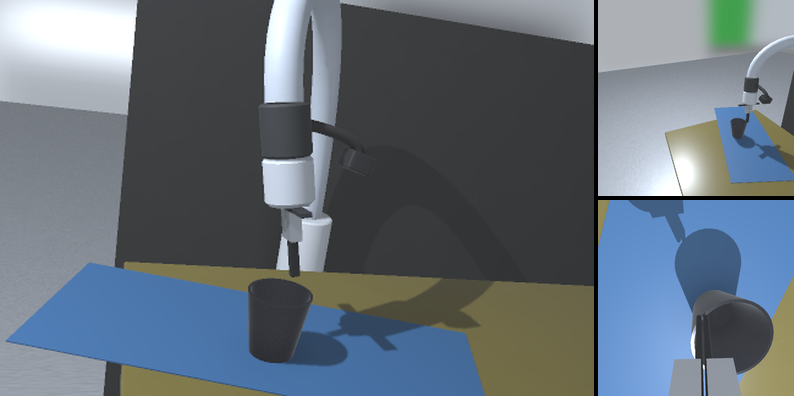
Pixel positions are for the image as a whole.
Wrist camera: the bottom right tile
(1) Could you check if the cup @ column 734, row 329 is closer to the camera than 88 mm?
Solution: no
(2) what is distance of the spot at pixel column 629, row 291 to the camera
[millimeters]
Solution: 213
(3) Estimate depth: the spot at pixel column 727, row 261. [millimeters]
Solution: 219
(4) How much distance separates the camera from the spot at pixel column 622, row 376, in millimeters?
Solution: 244
